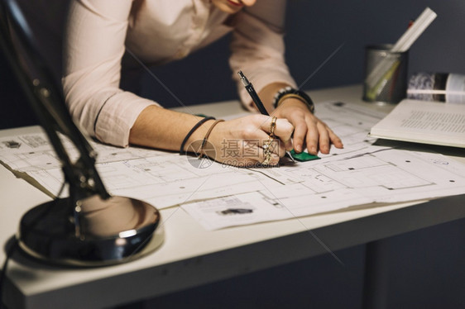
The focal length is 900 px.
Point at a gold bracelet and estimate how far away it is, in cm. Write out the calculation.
Location: (208, 135)
Opposite edges: (198, 157), (218, 119)
Span in the image = sqrt((218 - 198)^2 + (157 - 119)^2) = 43 px
True span: about 5.8 cm
Distance = focal length * true span / span in the image = 900 * 5.8 / 43 = 121.4 cm
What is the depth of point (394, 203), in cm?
105.4
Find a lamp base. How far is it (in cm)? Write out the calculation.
Location: (91, 231)
Opposite edges: (16, 236), (162, 228)
Span in the image = sqrt((162 - 16)^2 + (236 - 228)^2) = 146 px
True span: about 15.3 cm
Distance = focal length * true span / span in the image = 900 * 15.3 / 146 = 94.3 cm
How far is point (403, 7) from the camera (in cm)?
173.3
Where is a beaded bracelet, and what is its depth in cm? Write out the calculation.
Location: (294, 95)
Opposite edges: (275, 94), (312, 101)
Span in the image = sqrt((312 - 275)^2 + (101 - 94)^2) = 38 px
True span: about 5.9 cm
Distance = focal length * true span / span in the image = 900 * 5.9 / 38 = 139.7 cm
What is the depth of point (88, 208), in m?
0.965
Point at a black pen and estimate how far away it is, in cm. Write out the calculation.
Location: (257, 101)
Opposite edges: (239, 71), (293, 161)
Span in the image = sqrt((293 - 239)^2 + (161 - 71)^2) = 105 px
True span: about 14.3 cm
Distance = focal length * true span / span in the image = 900 * 14.3 / 105 = 122.6 cm
